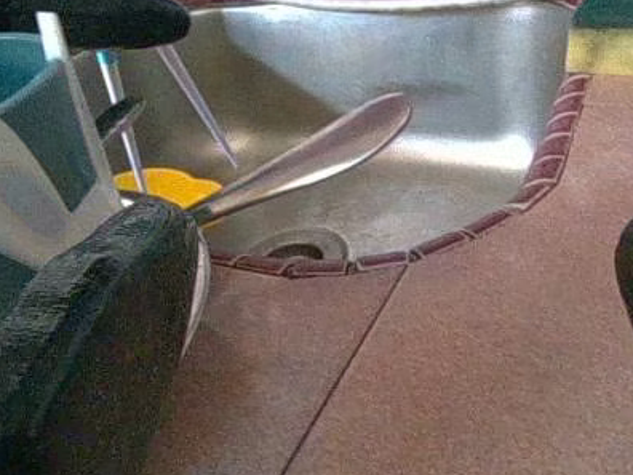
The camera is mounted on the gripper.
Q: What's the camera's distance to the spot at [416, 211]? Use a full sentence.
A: The distance from the camera to the spot at [416, 211] is 19.8 inches.
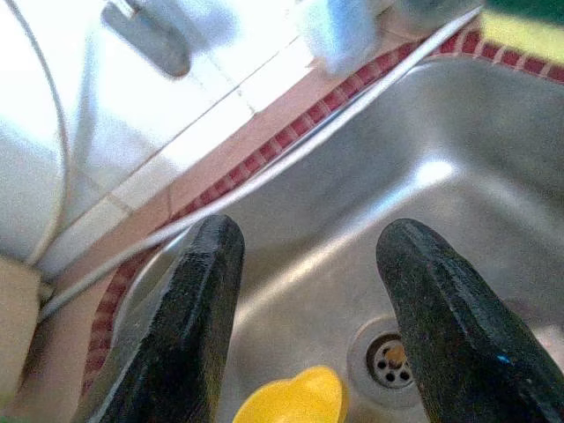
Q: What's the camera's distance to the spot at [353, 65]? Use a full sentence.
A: The distance from the camera to the spot at [353, 65] is 12.9 inches.
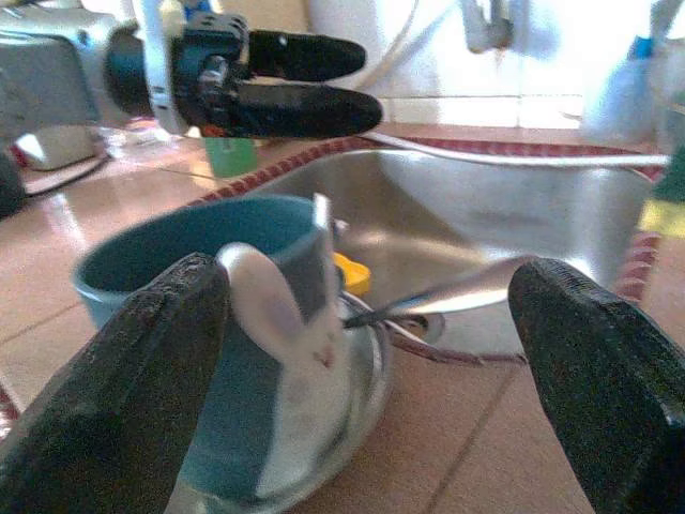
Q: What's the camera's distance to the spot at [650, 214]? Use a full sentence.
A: The distance from the camera to the spot at [650, 214] is 10.9 inches.
